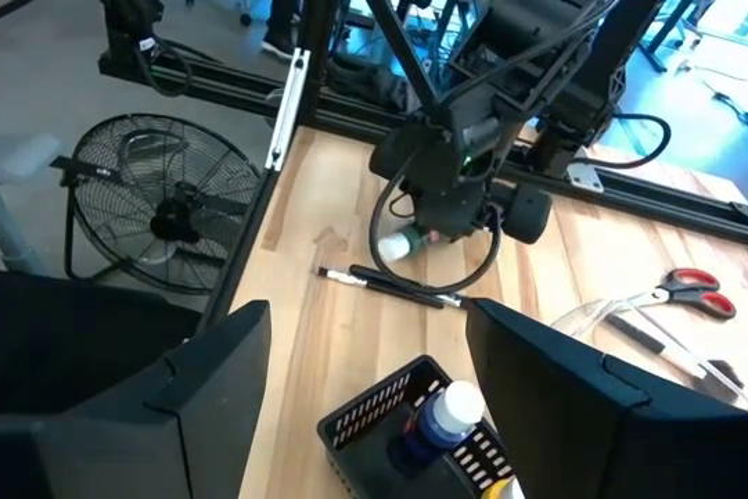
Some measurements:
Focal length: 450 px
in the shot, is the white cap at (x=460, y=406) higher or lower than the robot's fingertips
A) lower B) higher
A

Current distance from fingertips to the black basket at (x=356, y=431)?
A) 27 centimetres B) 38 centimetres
A

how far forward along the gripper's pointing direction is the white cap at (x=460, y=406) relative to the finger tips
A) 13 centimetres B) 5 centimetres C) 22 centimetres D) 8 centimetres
A

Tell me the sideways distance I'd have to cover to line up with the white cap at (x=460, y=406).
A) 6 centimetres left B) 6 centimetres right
B

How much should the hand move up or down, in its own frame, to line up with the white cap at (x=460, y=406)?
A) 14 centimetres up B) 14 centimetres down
B

